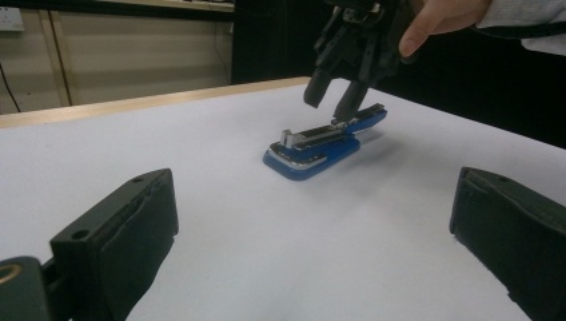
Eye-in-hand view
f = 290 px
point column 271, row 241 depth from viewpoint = 21.9 cm
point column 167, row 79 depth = 148.6 cm
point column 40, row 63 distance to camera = 111.7 cm
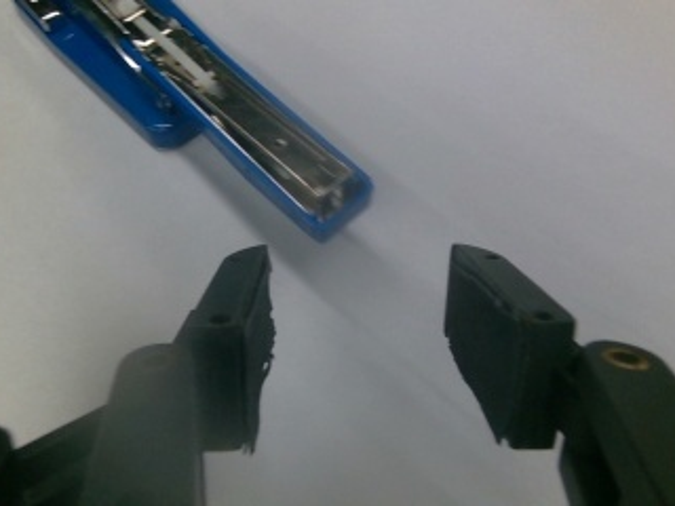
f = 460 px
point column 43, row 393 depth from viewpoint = 14.5 cm
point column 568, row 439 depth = 7.1 cm
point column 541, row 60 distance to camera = 20.9 cm
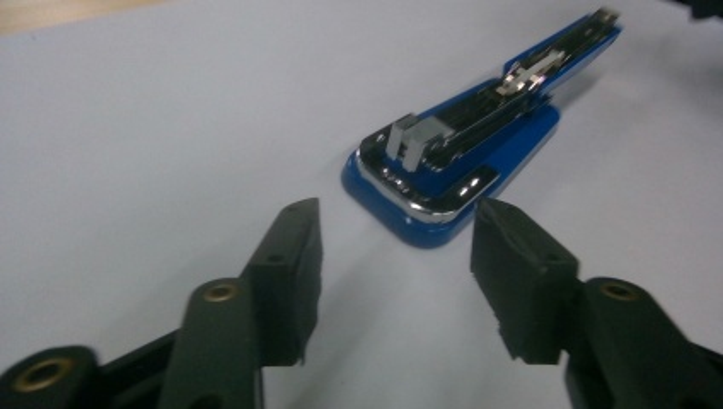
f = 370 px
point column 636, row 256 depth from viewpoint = 16.6 cm
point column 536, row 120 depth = 20.3 cm
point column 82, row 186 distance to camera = 15.1 cm
